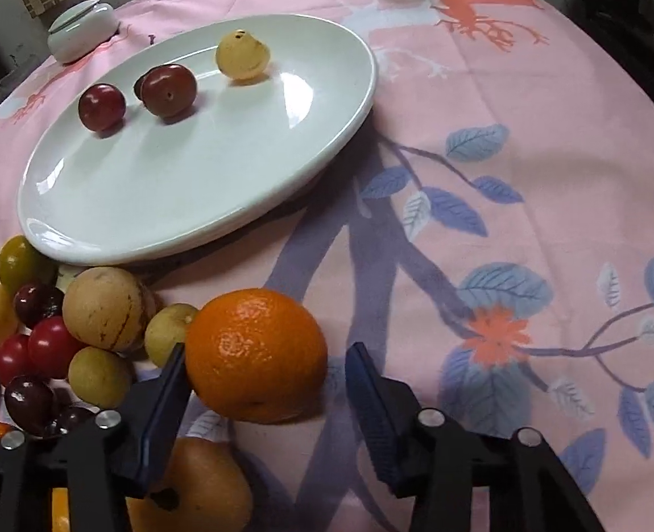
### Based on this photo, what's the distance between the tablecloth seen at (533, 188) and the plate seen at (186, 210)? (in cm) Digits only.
18.1

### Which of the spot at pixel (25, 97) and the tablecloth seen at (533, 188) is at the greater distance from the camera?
spot at pixel (25, 97)

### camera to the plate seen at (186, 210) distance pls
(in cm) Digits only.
16.9

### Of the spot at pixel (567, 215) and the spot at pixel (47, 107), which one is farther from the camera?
spot at pixel (47, 107)

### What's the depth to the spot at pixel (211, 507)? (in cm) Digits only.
8.1

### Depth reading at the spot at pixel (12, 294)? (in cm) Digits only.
14.0

